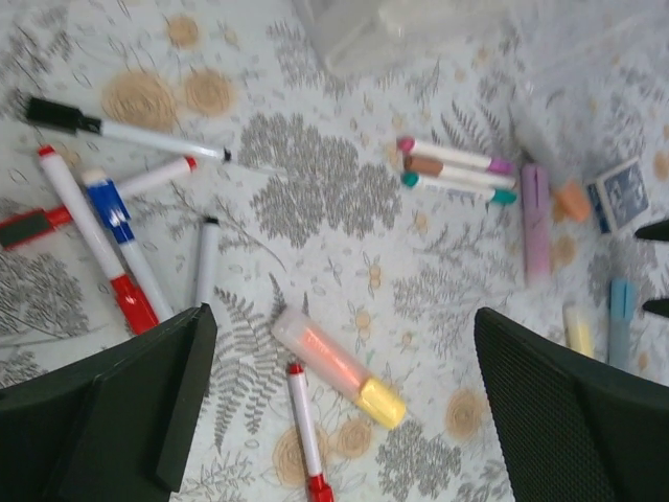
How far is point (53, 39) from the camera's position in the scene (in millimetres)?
243

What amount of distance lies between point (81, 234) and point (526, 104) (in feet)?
1.32

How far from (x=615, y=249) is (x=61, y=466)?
55.9cm

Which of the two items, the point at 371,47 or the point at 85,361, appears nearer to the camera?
the point at 85,361

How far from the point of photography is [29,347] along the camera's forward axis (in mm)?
227

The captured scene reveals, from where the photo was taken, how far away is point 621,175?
479 millimetres

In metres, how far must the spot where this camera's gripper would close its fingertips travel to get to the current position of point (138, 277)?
0.14

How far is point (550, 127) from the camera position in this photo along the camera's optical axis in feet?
1.49

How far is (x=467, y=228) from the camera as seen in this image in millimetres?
384

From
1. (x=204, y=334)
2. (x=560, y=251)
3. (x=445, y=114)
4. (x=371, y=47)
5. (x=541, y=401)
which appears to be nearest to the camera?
(x=541, y=401)

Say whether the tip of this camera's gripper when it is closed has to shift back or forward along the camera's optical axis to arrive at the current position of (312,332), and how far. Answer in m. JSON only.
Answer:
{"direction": "forward", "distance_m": 0.141}

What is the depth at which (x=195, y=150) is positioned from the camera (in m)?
0.27

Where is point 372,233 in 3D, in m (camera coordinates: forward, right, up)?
(0.335, 0.029, 0.013)

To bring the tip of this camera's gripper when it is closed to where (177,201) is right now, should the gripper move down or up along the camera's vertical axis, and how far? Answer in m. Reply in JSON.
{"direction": "up", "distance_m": 0.050}

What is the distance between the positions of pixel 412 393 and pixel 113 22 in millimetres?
314

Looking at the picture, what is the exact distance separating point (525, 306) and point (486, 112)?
183 mm

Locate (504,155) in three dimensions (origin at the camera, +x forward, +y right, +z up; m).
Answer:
(0.414, 0.159, 0.089)

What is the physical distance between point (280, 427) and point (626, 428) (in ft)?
0.82

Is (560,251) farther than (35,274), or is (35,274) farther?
(560,251)

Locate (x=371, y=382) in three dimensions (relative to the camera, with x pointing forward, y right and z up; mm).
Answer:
(304, 25, -89)

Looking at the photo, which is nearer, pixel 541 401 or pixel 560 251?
pixel 541 401

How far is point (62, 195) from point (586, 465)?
24.1 cm

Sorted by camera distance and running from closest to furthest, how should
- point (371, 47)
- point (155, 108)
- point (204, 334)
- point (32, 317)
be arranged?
point (204, 334)
point (32, 317)
point (155, 108)
point (371, 47)

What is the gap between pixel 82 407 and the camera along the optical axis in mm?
76

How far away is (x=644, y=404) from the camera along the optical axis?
0.07 meters

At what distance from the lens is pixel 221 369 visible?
273 mm

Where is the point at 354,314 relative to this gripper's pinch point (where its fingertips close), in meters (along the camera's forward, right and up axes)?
(0.173, 0.012, -0.025)
